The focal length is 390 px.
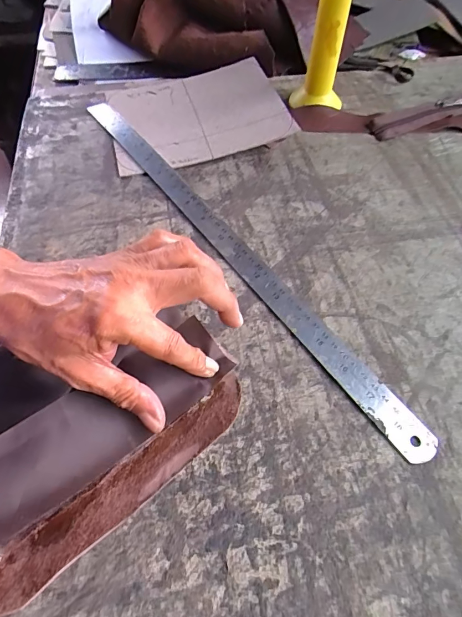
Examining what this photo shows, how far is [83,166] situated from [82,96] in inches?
5.81

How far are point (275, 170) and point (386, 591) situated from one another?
1.154 feet

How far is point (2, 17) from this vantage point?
54.44 inches

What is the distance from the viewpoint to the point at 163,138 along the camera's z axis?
0.424 m

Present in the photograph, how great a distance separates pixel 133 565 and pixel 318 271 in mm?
241

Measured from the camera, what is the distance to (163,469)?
23.6cm

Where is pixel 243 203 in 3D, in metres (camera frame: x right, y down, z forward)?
(0.012, -0.099, 0.370)

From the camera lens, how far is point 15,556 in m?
0.212

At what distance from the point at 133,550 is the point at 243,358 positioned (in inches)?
5.27

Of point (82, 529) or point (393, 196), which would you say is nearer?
point (82, 529)

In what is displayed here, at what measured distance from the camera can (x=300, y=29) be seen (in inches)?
20.61

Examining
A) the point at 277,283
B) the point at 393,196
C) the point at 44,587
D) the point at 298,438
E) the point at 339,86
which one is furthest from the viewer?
the point at 339,86

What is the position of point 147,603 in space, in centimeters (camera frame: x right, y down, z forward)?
(-4.4, 15.3, 20.4)

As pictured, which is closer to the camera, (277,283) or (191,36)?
(277,283)

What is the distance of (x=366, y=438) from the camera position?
0.254 m

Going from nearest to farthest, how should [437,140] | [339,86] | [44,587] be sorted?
[44,587] → [437,140] → [339,86]

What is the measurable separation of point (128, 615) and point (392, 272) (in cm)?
29.5

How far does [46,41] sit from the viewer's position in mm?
607

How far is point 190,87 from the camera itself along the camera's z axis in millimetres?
489

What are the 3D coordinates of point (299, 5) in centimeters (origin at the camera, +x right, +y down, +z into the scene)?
(9.3, -41.0, 53.0)

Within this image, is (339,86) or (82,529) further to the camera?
(339,86)

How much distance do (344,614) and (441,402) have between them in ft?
0.466

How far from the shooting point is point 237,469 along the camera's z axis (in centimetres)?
24.1
